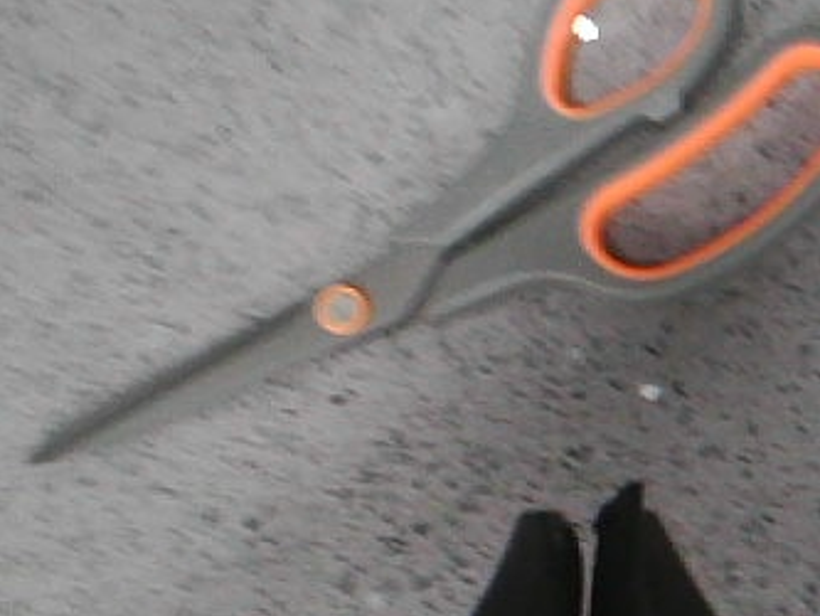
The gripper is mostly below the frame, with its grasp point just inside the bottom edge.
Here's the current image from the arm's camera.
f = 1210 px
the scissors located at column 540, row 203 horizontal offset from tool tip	8 mm left
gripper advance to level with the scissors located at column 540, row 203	148 mm
